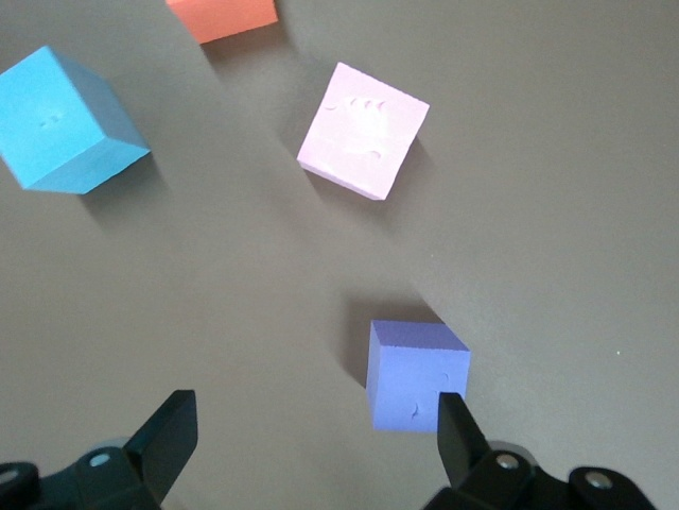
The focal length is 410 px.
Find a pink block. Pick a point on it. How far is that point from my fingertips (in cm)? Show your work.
Where the fingertips would meet: pixel (317, 415), depth ≈ 16.4 cm
Pink block: pixel (366, 122), depth ≈ 24.5 cm
Ahead = object depth - fingertip depth = 24.5 - 16.4 = 8.1 cm
Right of the fingertips ≈ 2.4 cm
Down from the fingertips ≈ -14.4 cm
Total distance = sqrt(ahead^2 + right^2 + down^2) = sqrt(8.1^2 + 2.4^2 + (-14.4)^2) = 16.7 cm
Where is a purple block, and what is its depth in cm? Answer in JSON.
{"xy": [418, 360], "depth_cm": 26.7}
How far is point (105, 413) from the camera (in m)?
0.329
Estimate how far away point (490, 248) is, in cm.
31.8
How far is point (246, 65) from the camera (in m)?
0.293
